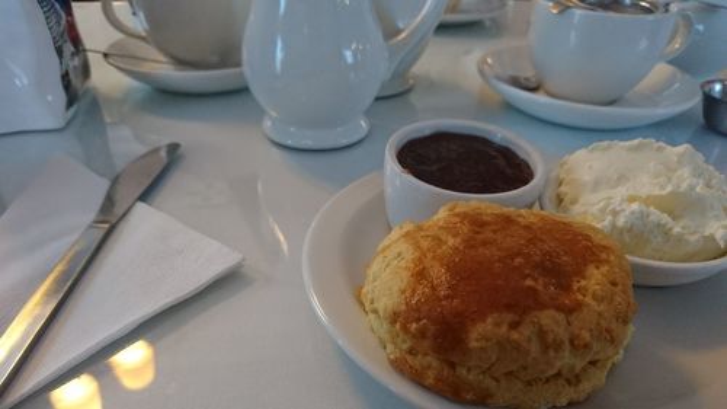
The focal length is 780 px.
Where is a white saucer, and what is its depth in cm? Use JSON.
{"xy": [593, 117], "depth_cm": 43.9}
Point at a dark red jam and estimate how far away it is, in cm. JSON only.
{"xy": [464, 163], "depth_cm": 34.8}
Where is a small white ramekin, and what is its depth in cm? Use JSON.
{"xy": [434, 197], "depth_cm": 32.9}
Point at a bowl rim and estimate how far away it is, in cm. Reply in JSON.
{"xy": [474, 131], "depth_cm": 36.7}
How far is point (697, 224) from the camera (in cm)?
32.0
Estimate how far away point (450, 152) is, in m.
0.354
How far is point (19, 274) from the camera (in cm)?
31.8
